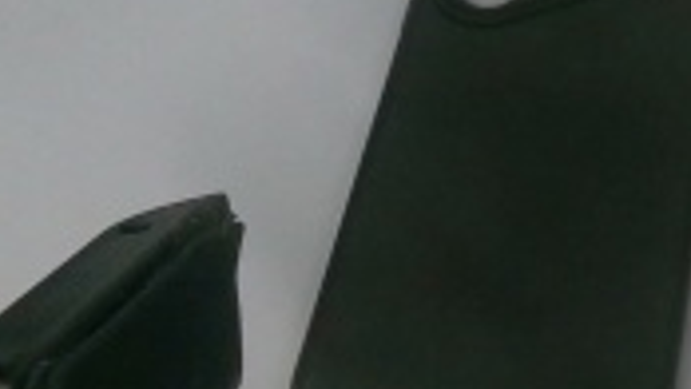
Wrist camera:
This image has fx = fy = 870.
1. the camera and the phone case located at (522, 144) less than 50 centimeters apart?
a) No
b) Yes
b)
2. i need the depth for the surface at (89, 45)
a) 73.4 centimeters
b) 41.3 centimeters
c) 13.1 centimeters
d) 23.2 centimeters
d)
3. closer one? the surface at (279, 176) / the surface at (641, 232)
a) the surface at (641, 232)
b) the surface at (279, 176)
a)
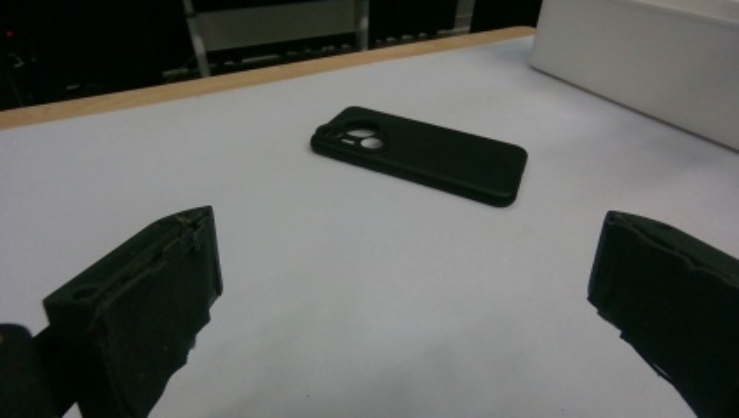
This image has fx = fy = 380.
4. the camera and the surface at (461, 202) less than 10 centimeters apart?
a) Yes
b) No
b)
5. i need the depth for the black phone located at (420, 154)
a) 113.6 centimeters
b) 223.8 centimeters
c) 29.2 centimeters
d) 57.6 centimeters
c)
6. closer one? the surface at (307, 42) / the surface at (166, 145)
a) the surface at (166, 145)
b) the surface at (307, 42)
a)
